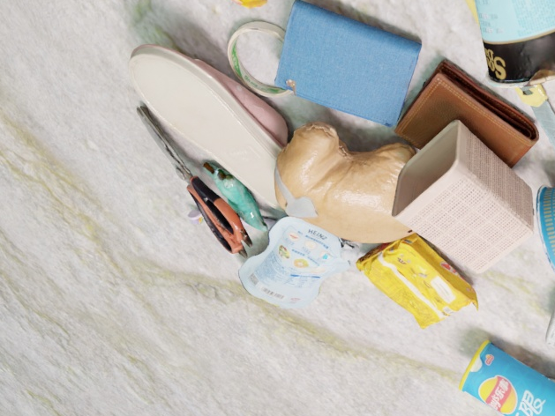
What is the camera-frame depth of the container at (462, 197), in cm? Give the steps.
Edges: (414, 155), (514, 249)
Real size across the line of sight ≈ 13.3 cm
Size in the image = sqrt((514 - 414)^2 + (249 - 155)^2) = 137 px
Focal length ≈ 810 px
Depth = focal length * real size / size in the image = 810 * 13.3 / 137 = 78.6 cm
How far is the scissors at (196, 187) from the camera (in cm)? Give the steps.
Edges: (137, 107), (247, 253)
Real size across the line of sight ≈ 22.2 cm
Size in the image = sqrt((247 - 137)^2 + (253 - 107)^2) = 183 px
Depth = focal length * real size / size in the image = 810 * 22.2 / 183 = 98.3 cm
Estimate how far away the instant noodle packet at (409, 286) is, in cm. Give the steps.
Edges: (356, 262), (476, 306)
Real size across the line of sight ≈ 15.3 cm
Size in the image = sqrt((476 - 356)^2 + (306 - 262)^2) = 128 px
Depth = focal length * real size / size in the image = 810 * 15.3 / 128 = 96.8 cm
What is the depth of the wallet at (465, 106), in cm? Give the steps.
Edges: (417, 94), (516, 164)
Real size across the line of sight ≈ 12.1 cm
Size in the image = sqrt((516 - 417)^2 + (164 - 94)^2) = 121 px
Depth = focal length * real size / size in the image = 810 * 12.1 / 121 = 81.0 cm
